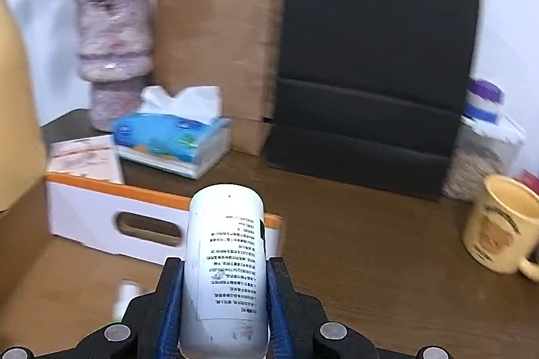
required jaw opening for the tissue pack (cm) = 7
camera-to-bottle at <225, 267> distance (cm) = 11
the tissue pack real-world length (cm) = 16
